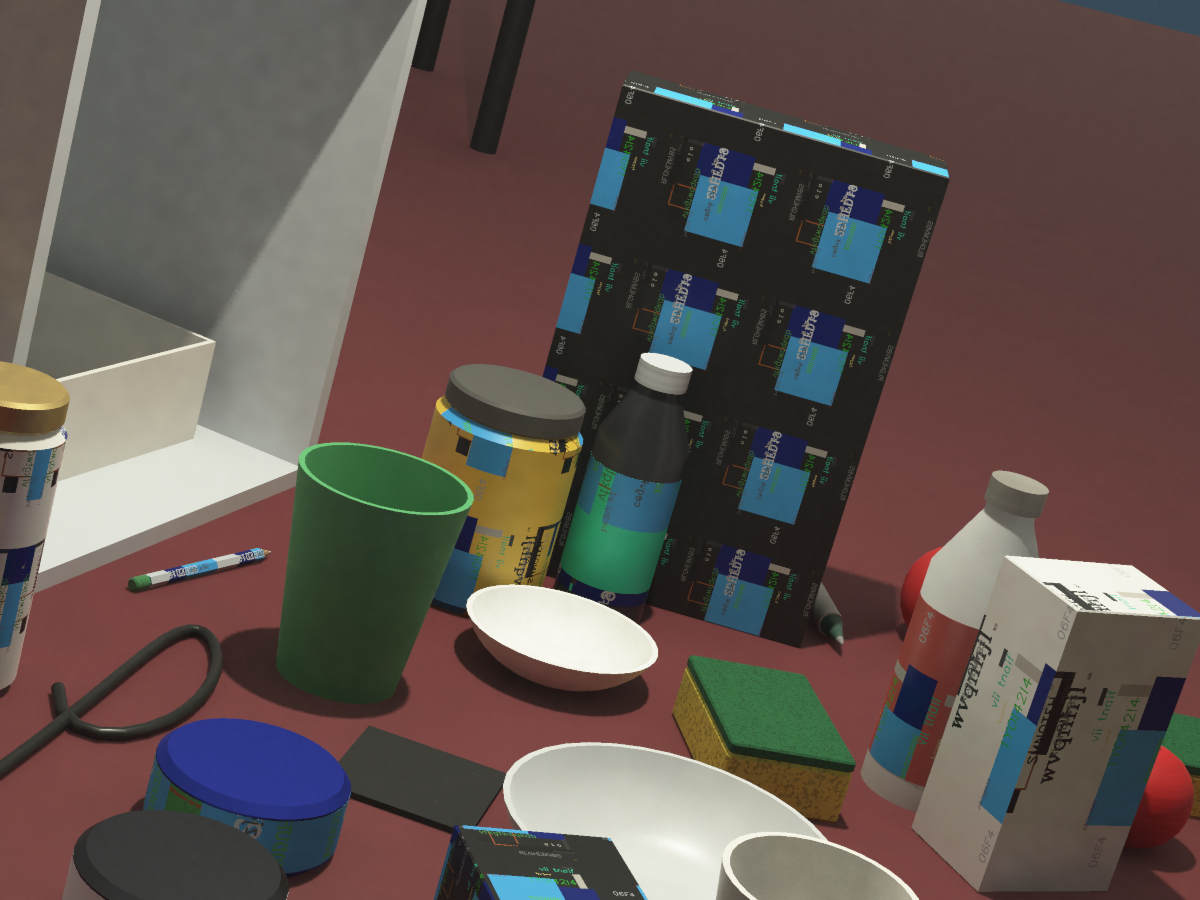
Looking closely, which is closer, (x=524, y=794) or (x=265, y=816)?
(x=265, y=816)

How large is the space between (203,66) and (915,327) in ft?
3.335

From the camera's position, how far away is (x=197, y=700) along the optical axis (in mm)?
1175

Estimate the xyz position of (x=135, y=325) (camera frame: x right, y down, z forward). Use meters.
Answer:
(-0.278, -0.075, 1.491)

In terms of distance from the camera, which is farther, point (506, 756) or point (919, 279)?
point (919, 279)

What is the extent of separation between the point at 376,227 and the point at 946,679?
99.5cm

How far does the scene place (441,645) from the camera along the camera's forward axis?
4.359 ft

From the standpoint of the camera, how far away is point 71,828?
104.3cm

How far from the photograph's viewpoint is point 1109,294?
2.731m

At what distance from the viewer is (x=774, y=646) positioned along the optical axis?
1458 mm

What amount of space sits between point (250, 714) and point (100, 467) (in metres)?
0.272

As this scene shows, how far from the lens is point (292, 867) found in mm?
1047

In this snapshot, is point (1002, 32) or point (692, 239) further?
point (1002, 32)

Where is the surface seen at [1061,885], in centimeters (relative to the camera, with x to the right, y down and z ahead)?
(23.0, 21.7, 124.3)

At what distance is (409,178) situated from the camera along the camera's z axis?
2.349 metres

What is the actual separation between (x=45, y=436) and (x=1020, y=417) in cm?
118.7

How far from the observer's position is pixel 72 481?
1.376 m

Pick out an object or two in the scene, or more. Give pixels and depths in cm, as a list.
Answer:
- bottle (629, 491): 138.6 cm
- pencil (196, 569): 132.2 cm
